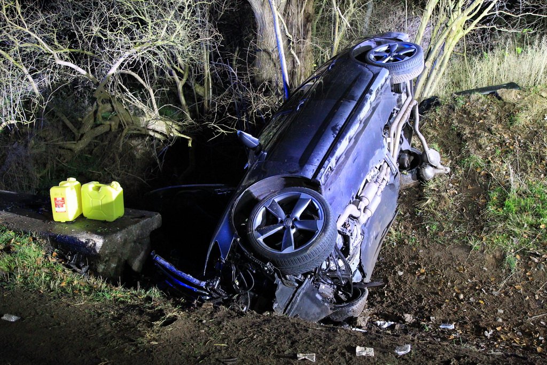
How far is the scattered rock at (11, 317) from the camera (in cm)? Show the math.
Opposite edges: (2, 316), (18, 320)
Actual size ≈ 13.4 cm
Apparent size = √((18 - 2)² + (320 - 316)²) = 16 px
Focal length ≈ 480 px
Depth = focal length × actual size / apparent size = 480 × 13.4 / 16 = 402.0 cm
